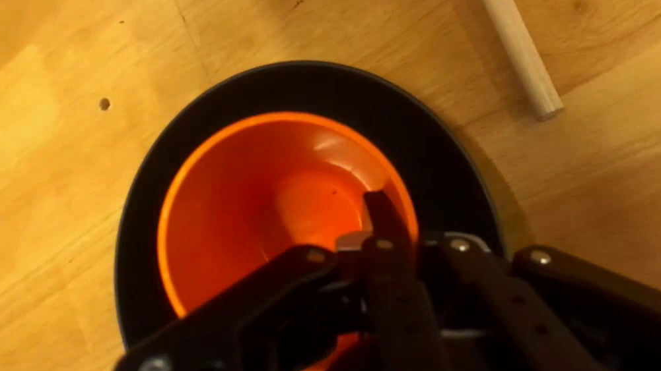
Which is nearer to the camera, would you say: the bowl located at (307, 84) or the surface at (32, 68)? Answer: The bowl located at (307, 84)
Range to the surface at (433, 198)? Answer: 0.178 metres
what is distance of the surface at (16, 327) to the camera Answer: 0.332 metres
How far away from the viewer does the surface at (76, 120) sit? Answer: 0.328 metres
